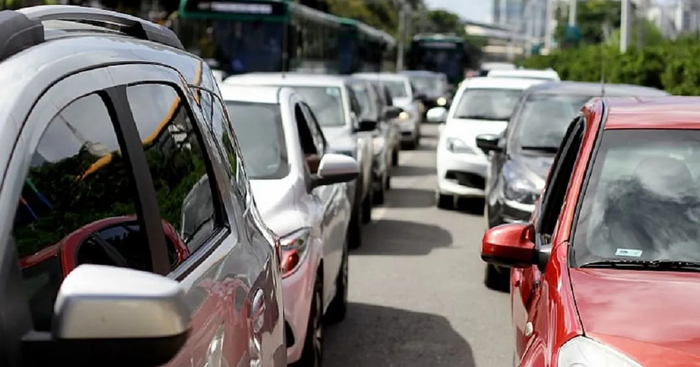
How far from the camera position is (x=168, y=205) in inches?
118

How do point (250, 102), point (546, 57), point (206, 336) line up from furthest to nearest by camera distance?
1. point (546, 57)
2. point (250, 102)
3. point (206, 336)

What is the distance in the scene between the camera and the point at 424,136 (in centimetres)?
3419

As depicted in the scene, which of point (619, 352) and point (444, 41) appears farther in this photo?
point (444, 41)

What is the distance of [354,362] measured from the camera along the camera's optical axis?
7270 mm

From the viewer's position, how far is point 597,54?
29.5m

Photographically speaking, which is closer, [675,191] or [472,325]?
[675,191]

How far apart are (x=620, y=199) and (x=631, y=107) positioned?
0.71m

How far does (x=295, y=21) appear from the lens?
83.7ft

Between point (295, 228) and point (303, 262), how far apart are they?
0.96 feet

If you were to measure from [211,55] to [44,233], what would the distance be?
22.4 metres

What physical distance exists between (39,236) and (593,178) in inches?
105

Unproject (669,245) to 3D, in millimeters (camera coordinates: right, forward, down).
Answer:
(1112, 4246, 217)

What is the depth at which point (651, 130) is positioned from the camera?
4.72 meters

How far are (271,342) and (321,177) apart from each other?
3452 millimetres

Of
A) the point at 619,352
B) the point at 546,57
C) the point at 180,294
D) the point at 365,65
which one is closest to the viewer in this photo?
the point at 180,294

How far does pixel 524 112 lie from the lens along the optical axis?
11070 millimetres

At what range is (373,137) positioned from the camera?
1513 cm

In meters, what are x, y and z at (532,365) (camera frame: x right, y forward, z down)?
(0.56, 3.77, 0.56)

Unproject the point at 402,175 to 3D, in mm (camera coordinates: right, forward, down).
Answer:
(914, 21078, -135)

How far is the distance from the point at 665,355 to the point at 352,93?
459 inches

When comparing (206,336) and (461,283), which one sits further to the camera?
(461,283)

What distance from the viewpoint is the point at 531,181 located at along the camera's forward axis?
32.0ft
